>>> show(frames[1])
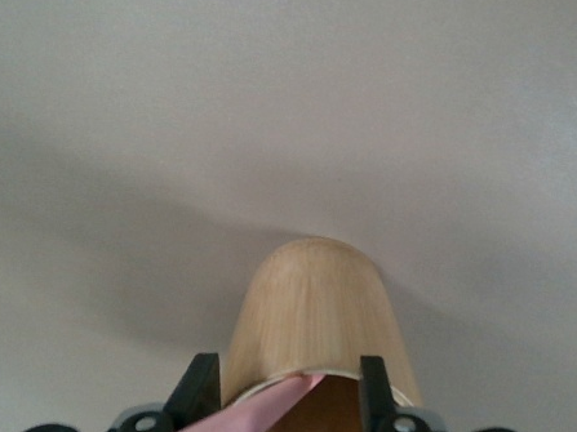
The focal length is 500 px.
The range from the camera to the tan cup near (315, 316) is 193 millimetres.
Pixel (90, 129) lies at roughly 268 millimetres from the camera.
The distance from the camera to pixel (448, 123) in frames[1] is 257 millimetres.
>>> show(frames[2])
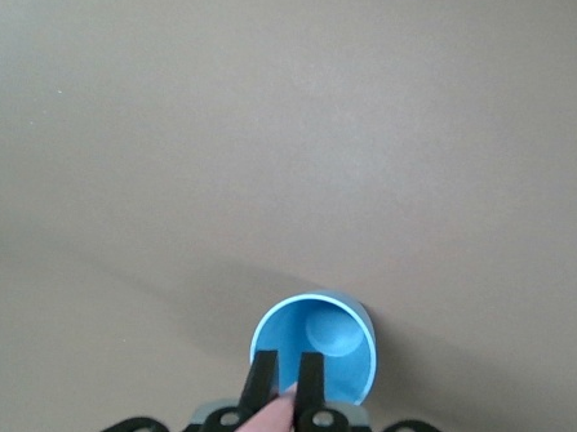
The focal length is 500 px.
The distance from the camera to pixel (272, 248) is 427 millimetres.
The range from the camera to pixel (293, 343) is 383 millimetres.
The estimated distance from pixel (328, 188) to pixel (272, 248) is 70 millimetres.
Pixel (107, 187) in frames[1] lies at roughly 277 millimetres from the camera.
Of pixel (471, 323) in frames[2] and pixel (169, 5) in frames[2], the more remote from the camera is pixel (169, 5) in frames[2].
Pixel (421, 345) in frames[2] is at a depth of 397 millimetres.
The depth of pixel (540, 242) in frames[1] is 273 millimetres.
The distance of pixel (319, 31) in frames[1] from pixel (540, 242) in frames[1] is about 168 millimetres.
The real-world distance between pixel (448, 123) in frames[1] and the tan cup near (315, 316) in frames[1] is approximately 131 millimetres.
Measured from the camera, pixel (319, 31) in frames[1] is 247 millimetres away.
